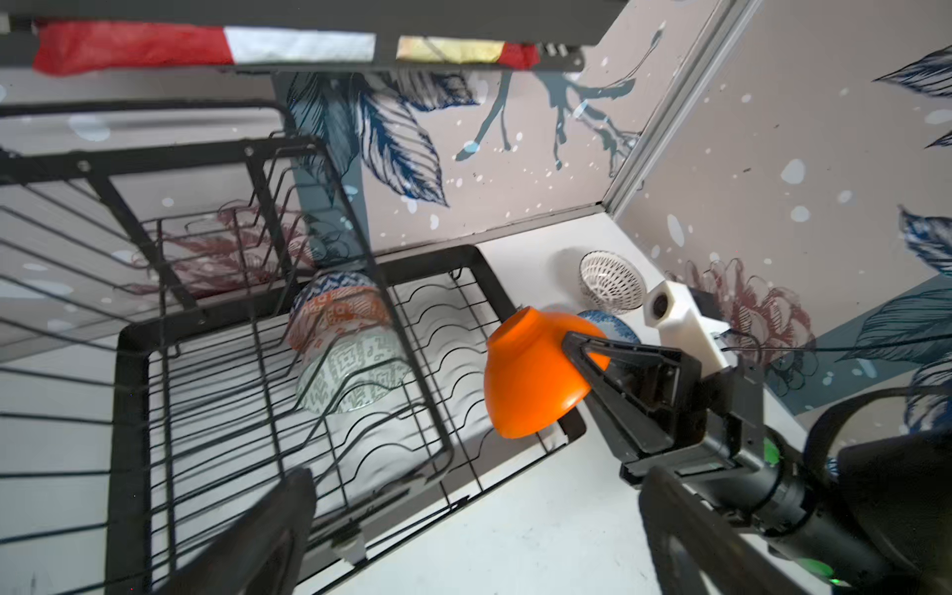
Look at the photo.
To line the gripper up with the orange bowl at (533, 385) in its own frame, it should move 4.3 cm to the right and 6.8 cm down.
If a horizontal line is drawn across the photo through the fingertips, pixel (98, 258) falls above it.
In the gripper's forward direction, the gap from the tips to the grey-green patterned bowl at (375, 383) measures 25.2 cm.
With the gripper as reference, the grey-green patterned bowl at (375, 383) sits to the left.
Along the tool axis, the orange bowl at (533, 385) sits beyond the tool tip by 11.4 cm.
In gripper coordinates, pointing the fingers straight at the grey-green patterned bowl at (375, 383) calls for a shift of 11.5 cm to the left and 18.4 cm down.
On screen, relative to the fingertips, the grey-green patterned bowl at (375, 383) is higher.
